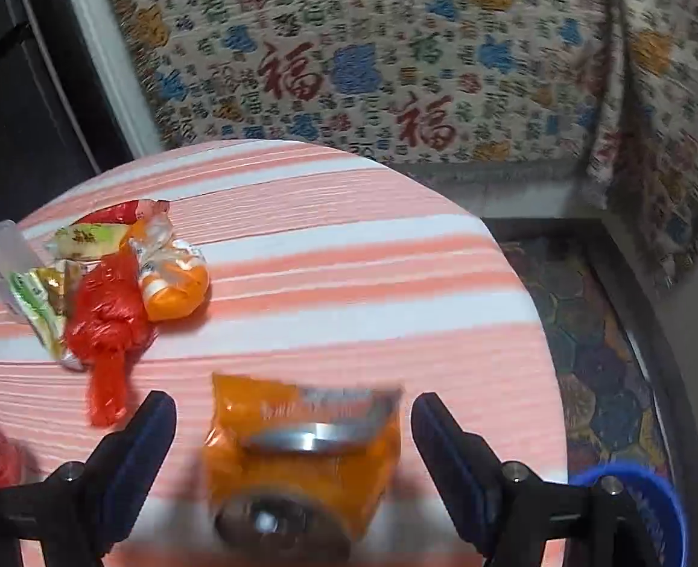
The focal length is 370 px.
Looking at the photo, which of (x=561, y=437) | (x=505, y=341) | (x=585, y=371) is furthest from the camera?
(x=585, y=371)

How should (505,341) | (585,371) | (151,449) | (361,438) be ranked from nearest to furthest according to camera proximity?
1. (151,449)
2. (361,438)
3. (505,341)
4. (585,371)

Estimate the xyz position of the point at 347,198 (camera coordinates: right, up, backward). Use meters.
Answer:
(0.000, 0.069, -0.296)

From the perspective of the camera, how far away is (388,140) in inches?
27.43

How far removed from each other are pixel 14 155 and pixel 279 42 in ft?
2.351

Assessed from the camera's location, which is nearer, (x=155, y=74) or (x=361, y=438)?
(x=361, y=438)

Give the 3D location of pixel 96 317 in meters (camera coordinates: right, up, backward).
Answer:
(-0.142, -0.019, -0.173)

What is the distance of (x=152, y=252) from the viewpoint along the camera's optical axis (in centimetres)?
21.2

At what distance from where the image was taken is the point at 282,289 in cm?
22.9

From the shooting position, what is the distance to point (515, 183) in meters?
0.772

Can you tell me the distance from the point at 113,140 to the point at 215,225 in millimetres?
549

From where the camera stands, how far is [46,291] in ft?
0.601

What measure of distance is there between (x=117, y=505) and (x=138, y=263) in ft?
0.583

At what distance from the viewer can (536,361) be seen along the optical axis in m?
0.178

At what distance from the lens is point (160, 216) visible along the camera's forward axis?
0.799 ft

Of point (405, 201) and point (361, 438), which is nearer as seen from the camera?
point (361, 438)

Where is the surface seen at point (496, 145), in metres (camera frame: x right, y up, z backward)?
(0.314, 0.283, -0.688)

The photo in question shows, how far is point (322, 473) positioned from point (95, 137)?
31.46 inches

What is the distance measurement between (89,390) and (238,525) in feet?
0.340

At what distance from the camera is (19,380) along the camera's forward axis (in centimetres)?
18.2

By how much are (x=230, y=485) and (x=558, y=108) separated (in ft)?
2.677

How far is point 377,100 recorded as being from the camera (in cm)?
63.3

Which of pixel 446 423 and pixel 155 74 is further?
pixel 155 74
